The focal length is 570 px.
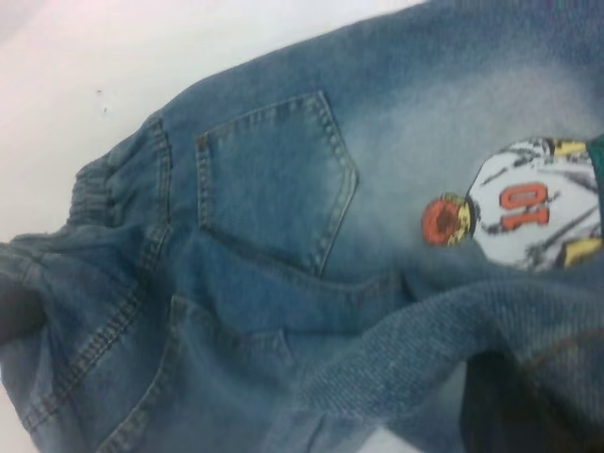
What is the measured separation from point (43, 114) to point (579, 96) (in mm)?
526

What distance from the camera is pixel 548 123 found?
0.887 ft

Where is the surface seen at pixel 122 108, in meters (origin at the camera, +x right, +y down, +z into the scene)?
(-0.155, -0.110, 0.512)

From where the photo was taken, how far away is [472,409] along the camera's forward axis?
0.118 meters

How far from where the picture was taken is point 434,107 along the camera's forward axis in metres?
0.302

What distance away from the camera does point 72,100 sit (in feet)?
1.883

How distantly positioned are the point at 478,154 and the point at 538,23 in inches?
2.72

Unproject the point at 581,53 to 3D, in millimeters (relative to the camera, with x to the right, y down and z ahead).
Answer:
(133, -83, 270)

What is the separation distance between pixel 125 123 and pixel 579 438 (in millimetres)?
464

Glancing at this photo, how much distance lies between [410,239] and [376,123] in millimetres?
71

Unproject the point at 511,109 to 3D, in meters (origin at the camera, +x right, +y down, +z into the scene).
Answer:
(0.105, -0.059, 0.282)

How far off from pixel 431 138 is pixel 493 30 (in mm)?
62

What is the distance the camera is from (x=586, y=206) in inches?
9.95

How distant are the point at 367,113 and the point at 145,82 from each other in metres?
0.245

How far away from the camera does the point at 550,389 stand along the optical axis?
0.396 feet

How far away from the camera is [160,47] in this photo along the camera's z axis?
48.8 centimetres

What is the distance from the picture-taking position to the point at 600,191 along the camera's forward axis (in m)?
0.250

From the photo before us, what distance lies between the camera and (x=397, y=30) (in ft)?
1.084
